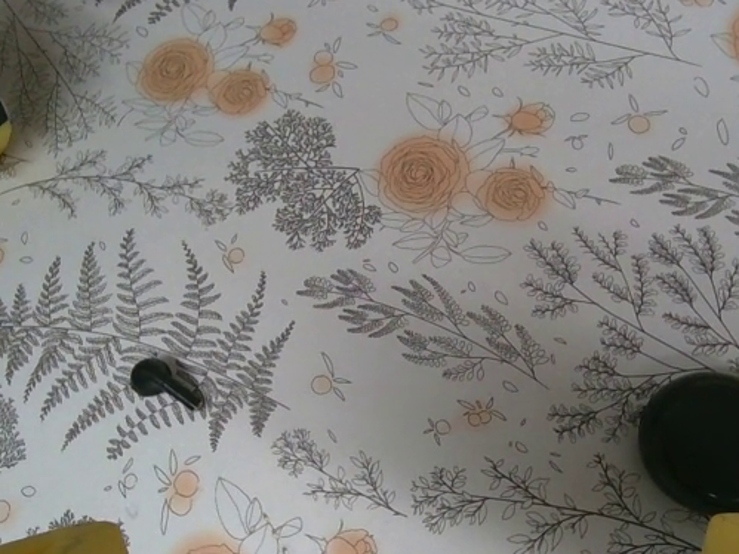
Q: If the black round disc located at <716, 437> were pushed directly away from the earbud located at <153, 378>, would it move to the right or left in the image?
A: Right.
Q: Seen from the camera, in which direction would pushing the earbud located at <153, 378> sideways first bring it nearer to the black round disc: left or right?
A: Right.
